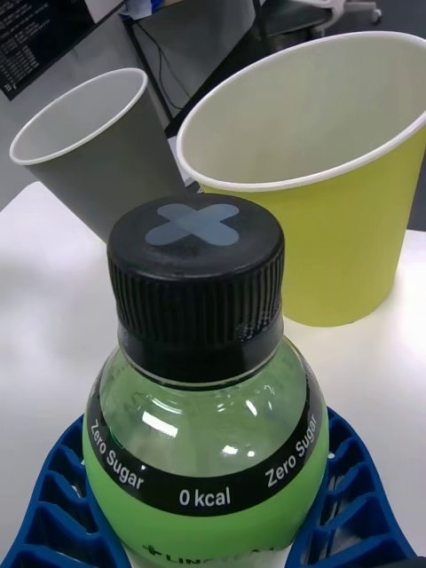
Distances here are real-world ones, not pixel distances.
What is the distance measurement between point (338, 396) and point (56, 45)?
70.54 inches

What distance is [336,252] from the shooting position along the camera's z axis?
28.6 cm

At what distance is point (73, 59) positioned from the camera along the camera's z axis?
5.551 feet

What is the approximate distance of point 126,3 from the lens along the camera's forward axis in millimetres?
1704

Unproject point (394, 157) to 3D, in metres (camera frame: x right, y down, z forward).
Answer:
(0.117, -0.082, 0.217)

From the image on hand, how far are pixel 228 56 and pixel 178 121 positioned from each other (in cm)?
82.2

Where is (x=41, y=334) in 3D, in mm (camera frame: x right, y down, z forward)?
(-281, 79, 579)

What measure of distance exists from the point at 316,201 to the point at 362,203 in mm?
37

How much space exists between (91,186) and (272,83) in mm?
246

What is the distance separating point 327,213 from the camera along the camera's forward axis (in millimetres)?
246

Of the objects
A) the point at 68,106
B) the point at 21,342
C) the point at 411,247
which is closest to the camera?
the point at 411,247

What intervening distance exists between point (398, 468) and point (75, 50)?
2086mm

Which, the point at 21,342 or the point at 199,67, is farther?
the point at 199,67

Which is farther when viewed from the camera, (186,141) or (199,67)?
(199,67)

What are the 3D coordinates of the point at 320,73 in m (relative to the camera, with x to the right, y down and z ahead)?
(0.107, -0.205, 0.331)

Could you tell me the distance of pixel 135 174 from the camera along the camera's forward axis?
453 millimetres

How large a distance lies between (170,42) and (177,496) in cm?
272.9

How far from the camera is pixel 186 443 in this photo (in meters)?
0.083

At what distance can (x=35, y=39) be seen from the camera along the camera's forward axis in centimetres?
141.2

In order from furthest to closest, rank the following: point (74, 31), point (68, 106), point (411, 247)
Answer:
point (74, 31) → point (68, 106) → point (411, 247)

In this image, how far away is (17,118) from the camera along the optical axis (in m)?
1.586

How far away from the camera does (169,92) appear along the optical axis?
7.877ft

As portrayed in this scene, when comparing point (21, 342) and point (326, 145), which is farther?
point (21, 342)
